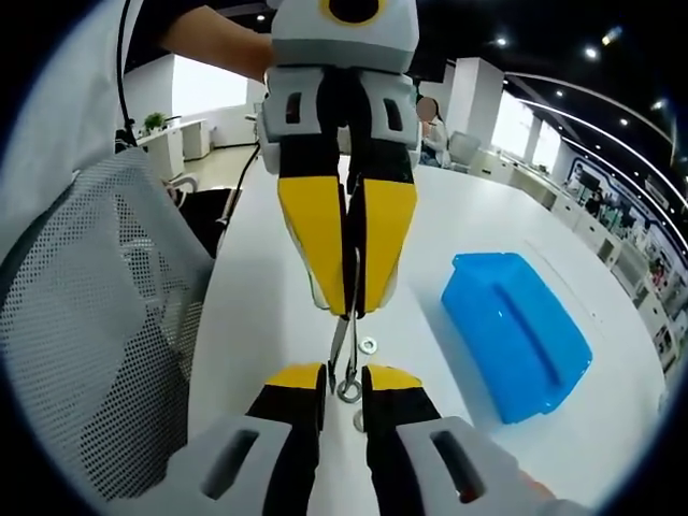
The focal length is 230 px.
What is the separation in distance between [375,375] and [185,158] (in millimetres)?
4348

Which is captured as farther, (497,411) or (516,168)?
(516,168)

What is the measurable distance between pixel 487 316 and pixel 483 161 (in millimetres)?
3679

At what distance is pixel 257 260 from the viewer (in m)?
0.238

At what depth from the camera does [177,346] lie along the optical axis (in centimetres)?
15.5

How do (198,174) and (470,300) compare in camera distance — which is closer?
(470,300)

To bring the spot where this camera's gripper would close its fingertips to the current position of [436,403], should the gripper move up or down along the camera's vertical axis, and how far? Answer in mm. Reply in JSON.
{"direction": "down", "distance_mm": 44}

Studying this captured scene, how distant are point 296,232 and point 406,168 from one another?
0.050 m

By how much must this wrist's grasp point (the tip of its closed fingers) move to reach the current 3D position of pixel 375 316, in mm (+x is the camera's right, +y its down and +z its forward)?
(23, -14, 75)

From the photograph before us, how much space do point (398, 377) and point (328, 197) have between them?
0.256 ft

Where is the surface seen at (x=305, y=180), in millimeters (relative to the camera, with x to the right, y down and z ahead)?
(-14, -29, 74)

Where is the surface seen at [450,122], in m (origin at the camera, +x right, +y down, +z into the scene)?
(1.980, -2.669, 3.352)

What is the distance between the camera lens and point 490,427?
0.118 m

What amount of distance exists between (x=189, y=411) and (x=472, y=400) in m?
0.215

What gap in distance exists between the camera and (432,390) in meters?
0.148

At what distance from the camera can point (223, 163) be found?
2770 millimetres

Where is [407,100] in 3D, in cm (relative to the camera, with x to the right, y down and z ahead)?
(3.2, -8.4, 9.2)

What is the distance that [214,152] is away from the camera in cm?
337.6

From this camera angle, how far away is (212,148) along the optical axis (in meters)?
3.394

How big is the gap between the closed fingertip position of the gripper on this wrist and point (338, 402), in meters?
0.037

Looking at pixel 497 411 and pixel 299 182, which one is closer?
pixel 299 182

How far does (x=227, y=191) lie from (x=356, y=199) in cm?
94.7

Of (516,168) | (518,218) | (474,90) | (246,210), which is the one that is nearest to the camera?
(246,210)

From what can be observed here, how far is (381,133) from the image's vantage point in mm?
84

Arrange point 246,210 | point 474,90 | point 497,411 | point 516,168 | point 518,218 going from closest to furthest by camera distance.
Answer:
point 497,411 < point 246,210 < point 518,218 < point 516,168 < point 474,90

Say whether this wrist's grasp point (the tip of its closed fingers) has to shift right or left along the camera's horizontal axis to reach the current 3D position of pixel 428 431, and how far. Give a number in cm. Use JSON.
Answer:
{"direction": "right", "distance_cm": 2.0}

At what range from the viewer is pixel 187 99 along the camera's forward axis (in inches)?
101.57
